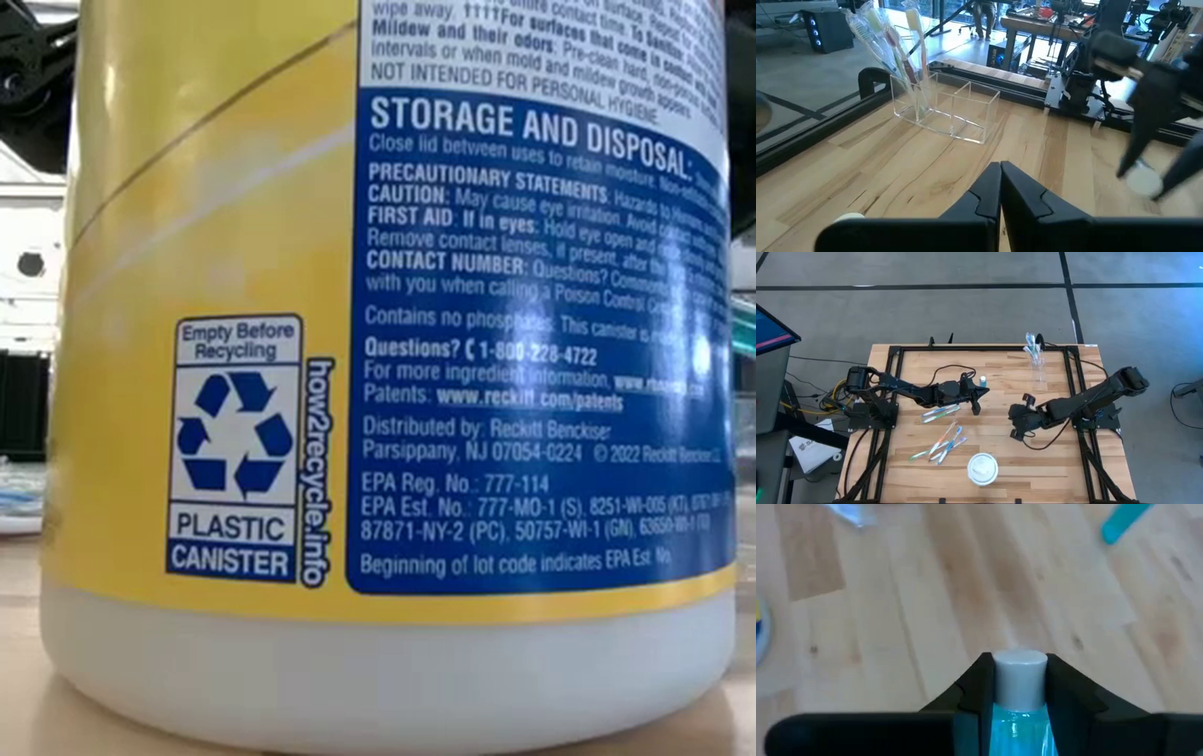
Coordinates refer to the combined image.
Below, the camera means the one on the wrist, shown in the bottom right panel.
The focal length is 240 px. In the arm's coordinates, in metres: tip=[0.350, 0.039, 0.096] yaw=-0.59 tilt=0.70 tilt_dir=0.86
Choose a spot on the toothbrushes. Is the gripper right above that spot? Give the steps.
Toothbrushes: at (1130, 513)
Going straight down, the gripper lands at: (1019, 663)
Gap right in the picture ≈ 0.127 m
Gap up in the picture ≈ 0.159 m
Picture right, in the arm's axes = (cos(yaw), sin(yaw)) = (cos(-0.59), sin(-0.59)) = (0.831, -0.556)
Picture up, in the arm's axes = (-sin(yaw), cos(yaw)) = (0.556, 0.831)
Move = gap right × picture right + gap up × picture up = 0.127 × (0.831, -0.556) + 0.159 × (0.556, 0.831) = (0.194, 0.062) m
Target = tip + move = (0.350, 0.039) + (0.194, 0.062) = (0.544, 0.101) m
Length of the move = √(0.194² + 0.062²) = 0.204 m
Lined up (within 0.02 m)? 0.204 ≥ 0.02, so no
